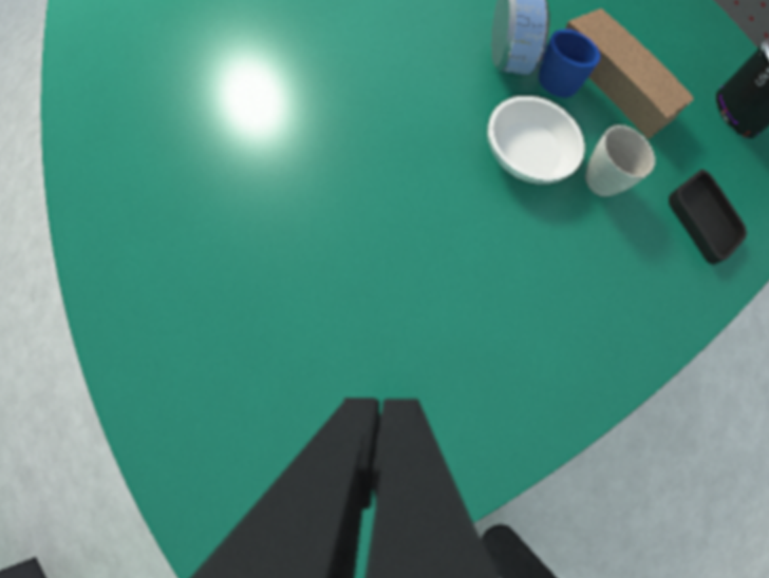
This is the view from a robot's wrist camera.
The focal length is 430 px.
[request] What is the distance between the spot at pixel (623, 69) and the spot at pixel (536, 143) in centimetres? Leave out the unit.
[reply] 12.4
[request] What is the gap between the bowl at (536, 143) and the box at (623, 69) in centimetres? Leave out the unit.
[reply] 8.4
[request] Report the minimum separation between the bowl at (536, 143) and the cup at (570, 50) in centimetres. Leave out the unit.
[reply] 3.5
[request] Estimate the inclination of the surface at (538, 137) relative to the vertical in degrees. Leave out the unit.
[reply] 89
